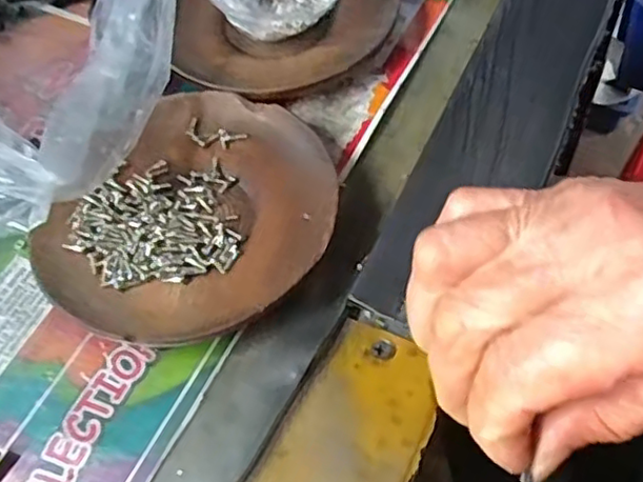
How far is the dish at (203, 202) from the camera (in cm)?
26.0
